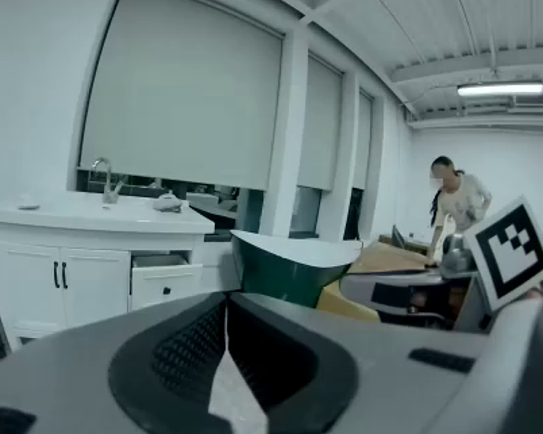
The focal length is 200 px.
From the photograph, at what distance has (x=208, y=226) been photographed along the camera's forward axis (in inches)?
36.08

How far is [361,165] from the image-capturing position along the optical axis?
3.00 meters

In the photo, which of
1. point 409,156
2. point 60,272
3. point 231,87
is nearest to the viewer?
point 60,272

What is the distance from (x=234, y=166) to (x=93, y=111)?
1.19 meters

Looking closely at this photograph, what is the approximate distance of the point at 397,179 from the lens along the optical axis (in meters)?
3.42

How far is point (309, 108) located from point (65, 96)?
2.27 meters

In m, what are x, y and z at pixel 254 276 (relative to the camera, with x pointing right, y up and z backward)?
(-0.099, -0.379, -1.288)

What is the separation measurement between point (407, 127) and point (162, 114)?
421.8 centimetres

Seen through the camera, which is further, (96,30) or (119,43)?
(119,43)

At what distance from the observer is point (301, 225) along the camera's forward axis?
263.6cm

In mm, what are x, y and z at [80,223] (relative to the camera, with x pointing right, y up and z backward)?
(-715, -46, -566)

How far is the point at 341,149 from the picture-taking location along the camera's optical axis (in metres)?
2.52

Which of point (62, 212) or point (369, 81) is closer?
point (62, 212)

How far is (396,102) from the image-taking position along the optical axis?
3.11 metres

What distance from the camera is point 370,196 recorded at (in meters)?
3.09

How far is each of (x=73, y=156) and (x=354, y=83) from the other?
10.145ft

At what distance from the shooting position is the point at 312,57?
204.1 centimetres

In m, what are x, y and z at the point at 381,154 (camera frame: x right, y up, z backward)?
(1.699, 0.895, -2.954)

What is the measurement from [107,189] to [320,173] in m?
2.17

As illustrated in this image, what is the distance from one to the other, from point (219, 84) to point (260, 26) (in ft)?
2.79

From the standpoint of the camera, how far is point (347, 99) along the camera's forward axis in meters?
2.41

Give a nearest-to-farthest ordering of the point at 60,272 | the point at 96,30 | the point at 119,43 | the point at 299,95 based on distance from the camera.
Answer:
the point at 60,272 < the point at 96,30 < the point at 119,43 < the point at 299,95

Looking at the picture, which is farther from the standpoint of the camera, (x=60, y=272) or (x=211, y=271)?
(x=211, y=271)
